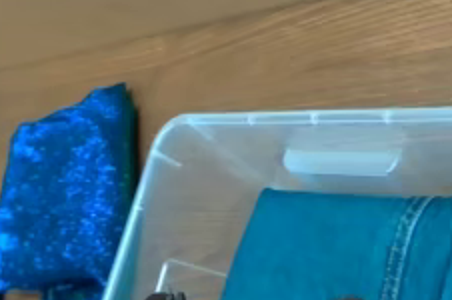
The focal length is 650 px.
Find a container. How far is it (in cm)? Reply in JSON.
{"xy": [451, 151], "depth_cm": 36.7}
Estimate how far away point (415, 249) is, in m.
0.381
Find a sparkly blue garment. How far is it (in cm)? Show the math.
Location: (73, 151)
Opposite edges: (43, 294), (88, 95)
Size in pixels = √((88 − 43)² + (294 − 95)²) = 204 px
Real size ≈ 21.0 cm
Distance = focal length × real size / size in pixels = 650 × 21.0 / 204 = 66.9 cm
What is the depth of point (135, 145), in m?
0.702
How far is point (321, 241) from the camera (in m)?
0.423
